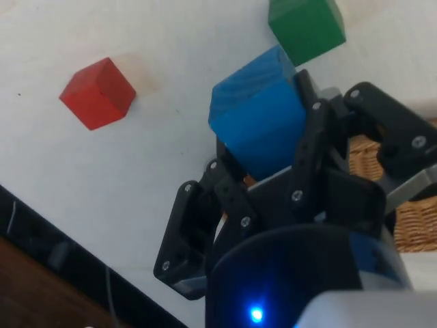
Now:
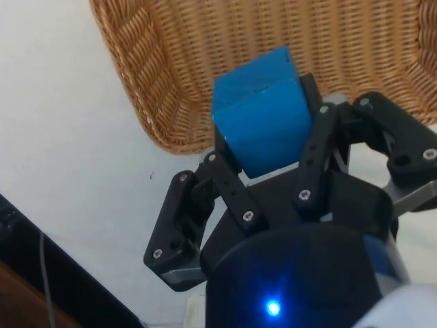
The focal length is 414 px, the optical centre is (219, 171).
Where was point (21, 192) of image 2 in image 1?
[128, 268]
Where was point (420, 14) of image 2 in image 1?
out of view
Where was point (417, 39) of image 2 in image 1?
out of view
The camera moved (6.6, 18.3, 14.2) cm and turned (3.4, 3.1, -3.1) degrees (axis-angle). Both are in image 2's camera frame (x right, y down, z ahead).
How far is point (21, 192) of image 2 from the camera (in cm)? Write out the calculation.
Same point in image 1: (128, 268)
Lens distortion: small
With the camera's turn undone = (128, 268) rotated by (-3.4, -3.1, 3.1) degrees = (97, 290)
Parallax in y = 290 - 192 = 98 px
Pixels from centre = 290 - 171 = 119 px
Depth = (focal length × move down - pixels from centre × move ahead) / parallax = (414 × 18.3 - 119 × 14.2) / 98 = (7576.2 - 1689.8) / 98 = 5886.4 / 98 = 60.1 cm
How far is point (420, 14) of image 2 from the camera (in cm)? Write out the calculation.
Same point in image 1: out of view, so can't triangulate
Estimated depth ≈ 36.6 cm
